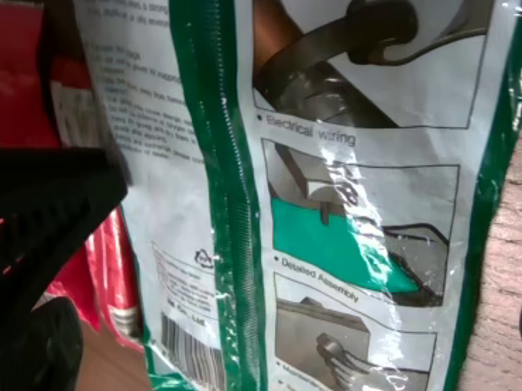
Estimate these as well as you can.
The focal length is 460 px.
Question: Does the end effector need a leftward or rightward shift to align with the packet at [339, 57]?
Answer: Right.

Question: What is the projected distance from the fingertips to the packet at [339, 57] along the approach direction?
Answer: 3.9 cm.

